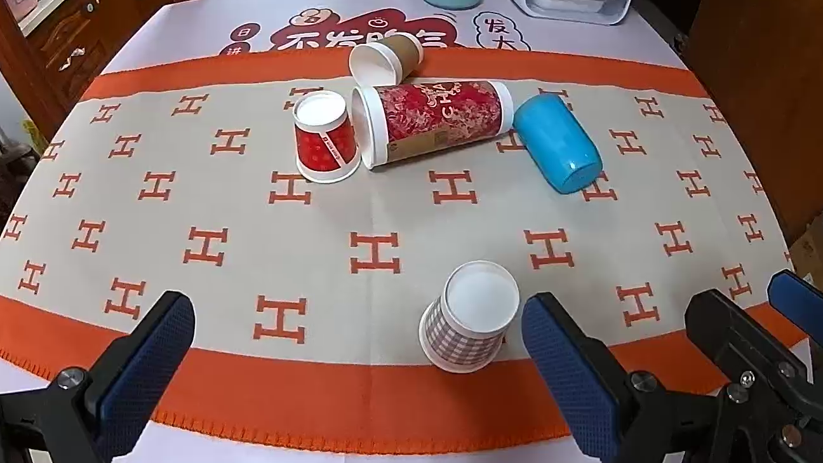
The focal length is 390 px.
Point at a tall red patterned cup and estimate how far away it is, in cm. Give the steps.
Position in the image: (403, 120)
Endpoints: (425, 84), (442, 149)
Apparent size = √((442 − 425)² + (149 − 84)²) = 67 px
True size ≈ 6.9 cm
Distance from the camera = focal length × true size ÷ apparent size = 390 × 6.9 ÷ 67 = 40.2 cm
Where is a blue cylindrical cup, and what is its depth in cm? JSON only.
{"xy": [558, 143], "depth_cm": 36.3}
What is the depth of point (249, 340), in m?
0.314
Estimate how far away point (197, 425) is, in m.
0.266
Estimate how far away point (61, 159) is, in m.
0.486
